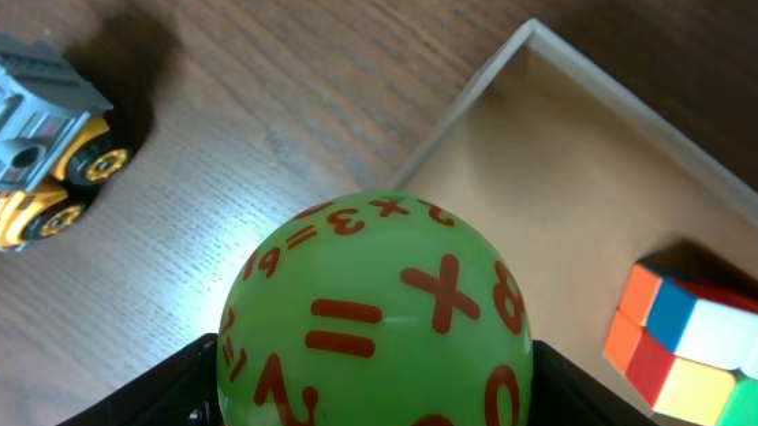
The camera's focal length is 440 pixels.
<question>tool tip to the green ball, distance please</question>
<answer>1.2 inches from the fingertips.</answer>
